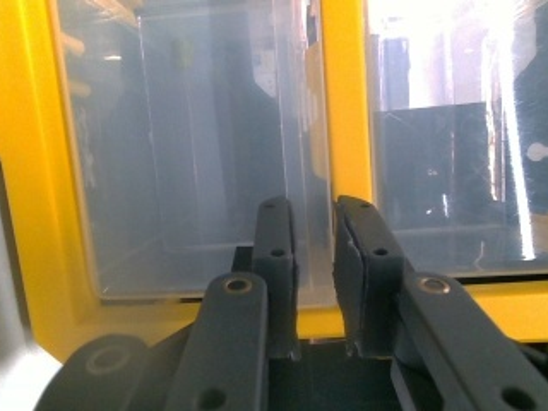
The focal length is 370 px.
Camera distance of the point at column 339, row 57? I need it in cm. About 9 centimetres.
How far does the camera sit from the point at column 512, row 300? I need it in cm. About 9 centimetres.
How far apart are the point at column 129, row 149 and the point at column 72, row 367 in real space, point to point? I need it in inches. About 2 inches.
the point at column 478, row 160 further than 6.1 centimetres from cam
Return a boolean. True
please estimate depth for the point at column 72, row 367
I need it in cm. About 6 centimetres.
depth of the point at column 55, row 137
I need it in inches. About 4 inches.
